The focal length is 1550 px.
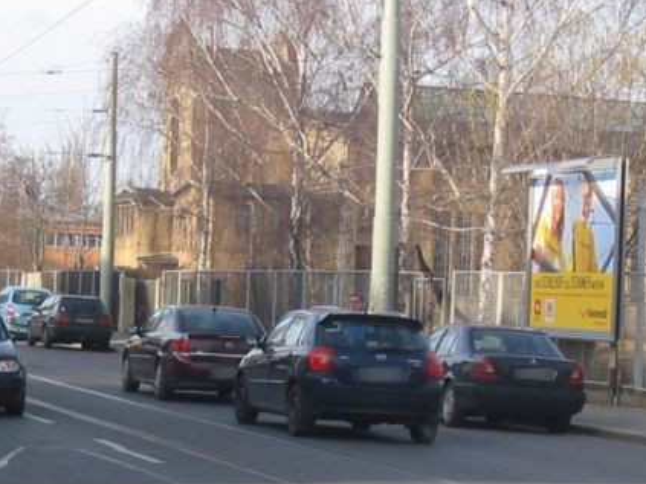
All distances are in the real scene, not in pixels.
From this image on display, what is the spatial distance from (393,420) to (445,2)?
70.0ft

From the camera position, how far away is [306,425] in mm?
18836

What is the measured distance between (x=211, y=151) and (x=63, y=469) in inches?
1202

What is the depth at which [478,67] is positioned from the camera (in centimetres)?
3838

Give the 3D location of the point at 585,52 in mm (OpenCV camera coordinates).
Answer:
(6335, -4572, 37927)

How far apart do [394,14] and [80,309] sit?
68.3 ft

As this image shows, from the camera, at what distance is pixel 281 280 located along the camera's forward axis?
4086 centimetres

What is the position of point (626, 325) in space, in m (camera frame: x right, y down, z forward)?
(5.31, 1.47, 27.41)

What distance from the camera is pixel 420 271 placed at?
41599mm

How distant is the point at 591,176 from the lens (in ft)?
89.5

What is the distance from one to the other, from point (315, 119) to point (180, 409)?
20526 millimetres

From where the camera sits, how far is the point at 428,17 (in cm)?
3865

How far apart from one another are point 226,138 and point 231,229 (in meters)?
7.08

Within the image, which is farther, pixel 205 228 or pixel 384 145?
pixel 205 228

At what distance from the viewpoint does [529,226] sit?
95.9ft

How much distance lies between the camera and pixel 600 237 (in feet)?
88.9

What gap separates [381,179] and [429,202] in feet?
44.5

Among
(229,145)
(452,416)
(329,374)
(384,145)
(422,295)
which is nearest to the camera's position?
(329,374)

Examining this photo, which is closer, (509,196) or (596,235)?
(596,235)

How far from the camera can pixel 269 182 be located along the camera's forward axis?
45742 millimetres

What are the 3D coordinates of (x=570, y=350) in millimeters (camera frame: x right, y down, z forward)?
(4577, 2012, 28957)

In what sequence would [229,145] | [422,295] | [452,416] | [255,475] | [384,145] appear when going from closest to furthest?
[255,475] → [452,416] → [384,145] → [422,295] → [229,145]

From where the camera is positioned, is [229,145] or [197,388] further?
[229,145]
